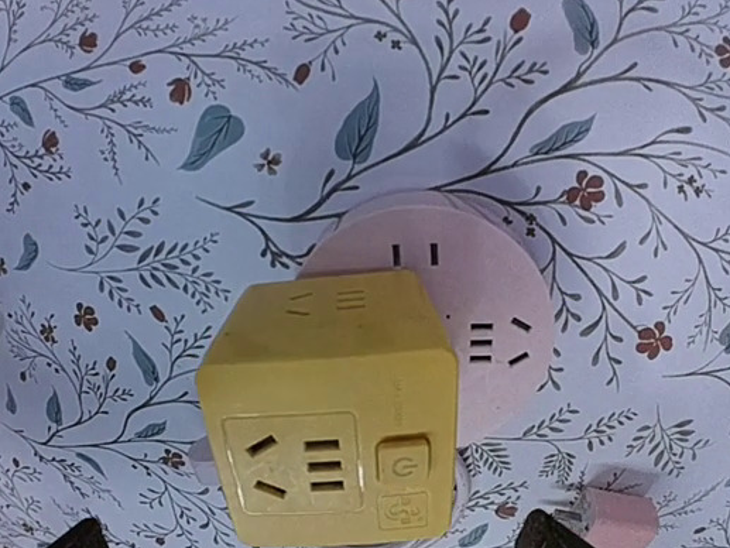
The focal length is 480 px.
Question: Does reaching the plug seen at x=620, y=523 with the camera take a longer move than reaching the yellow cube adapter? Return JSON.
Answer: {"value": "yes"}

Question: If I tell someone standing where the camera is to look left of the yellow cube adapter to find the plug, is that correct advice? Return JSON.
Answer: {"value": "no"}

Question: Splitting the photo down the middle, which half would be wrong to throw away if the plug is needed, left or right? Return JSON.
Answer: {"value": "right"}

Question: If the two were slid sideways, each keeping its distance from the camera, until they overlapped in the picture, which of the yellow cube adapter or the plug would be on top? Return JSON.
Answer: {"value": "the yellow cube adapter"}

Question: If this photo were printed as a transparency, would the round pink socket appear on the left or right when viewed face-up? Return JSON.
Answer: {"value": "right"}

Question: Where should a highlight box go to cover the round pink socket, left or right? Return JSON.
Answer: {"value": "right"}

